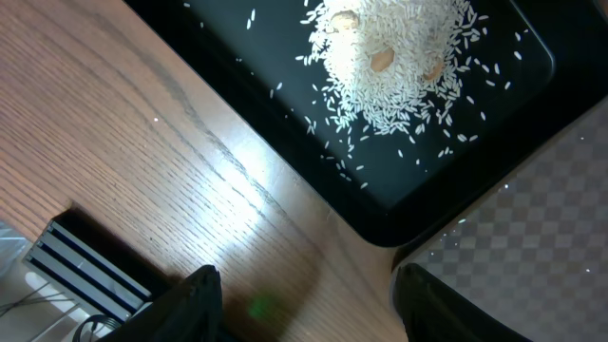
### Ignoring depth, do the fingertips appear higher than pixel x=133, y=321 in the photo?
Yes.

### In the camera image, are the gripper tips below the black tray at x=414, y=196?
Yes.

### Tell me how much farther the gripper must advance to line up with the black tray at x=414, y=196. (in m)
I'd say 0.139 metres.

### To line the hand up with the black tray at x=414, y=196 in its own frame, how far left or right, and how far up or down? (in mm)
It's 85 millimetres right and 52 millimetres down.

